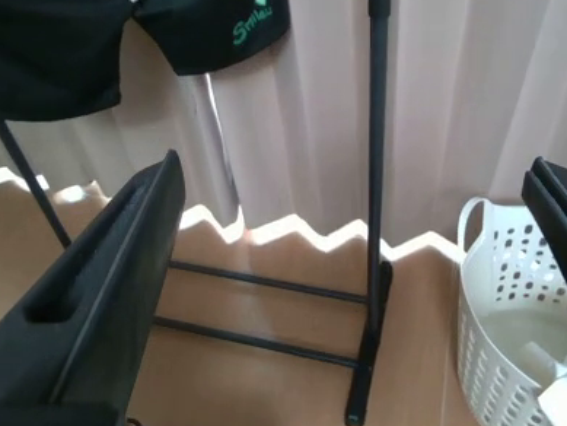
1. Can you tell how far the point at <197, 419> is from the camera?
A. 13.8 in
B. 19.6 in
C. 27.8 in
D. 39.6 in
D
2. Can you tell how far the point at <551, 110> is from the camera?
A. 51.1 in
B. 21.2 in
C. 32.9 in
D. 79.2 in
C
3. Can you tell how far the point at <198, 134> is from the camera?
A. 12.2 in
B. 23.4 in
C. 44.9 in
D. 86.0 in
C
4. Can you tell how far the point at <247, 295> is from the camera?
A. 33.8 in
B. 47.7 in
B
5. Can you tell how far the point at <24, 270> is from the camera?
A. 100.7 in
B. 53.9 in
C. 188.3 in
B
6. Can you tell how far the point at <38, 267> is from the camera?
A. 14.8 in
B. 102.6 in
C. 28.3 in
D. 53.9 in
D
